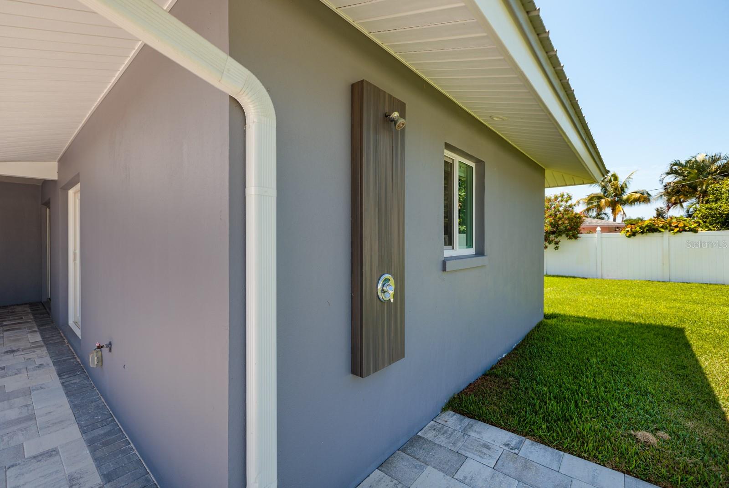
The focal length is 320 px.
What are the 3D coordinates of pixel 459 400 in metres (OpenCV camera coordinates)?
(1.01, 1.65, 3.39)

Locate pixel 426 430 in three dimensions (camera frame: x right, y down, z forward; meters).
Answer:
(0.56, 1.68, 2.90)

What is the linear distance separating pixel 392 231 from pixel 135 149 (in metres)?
2.11

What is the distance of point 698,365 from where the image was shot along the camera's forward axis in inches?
168

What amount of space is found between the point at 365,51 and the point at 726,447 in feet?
13.7

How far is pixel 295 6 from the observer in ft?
5.79

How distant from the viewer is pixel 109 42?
2199 mm

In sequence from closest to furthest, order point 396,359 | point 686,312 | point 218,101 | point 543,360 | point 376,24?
point 218,101
point 376,24
point 396,359
point 543,360
point 686,312

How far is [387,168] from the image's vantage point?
2287 millimetres

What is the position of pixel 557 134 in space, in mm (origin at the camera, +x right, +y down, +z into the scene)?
(2374, -1348, 3941)

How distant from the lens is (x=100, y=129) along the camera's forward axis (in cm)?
325

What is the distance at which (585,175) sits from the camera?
21.5ft

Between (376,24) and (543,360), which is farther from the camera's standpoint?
(543,360)

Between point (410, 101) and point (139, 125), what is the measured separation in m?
2.14

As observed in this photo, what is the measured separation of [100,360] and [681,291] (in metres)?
13.9

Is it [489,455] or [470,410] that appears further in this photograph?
[470,410]

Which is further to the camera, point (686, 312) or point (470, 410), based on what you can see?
point (686, 312)

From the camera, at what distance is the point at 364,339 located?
6.96ft

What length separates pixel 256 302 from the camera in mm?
1501

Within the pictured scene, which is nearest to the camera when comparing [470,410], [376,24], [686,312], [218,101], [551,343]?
[218,101]

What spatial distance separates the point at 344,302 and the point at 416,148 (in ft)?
4.98

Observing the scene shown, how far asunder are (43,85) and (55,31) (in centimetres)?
107

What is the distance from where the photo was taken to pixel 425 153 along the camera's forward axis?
9.63 ft
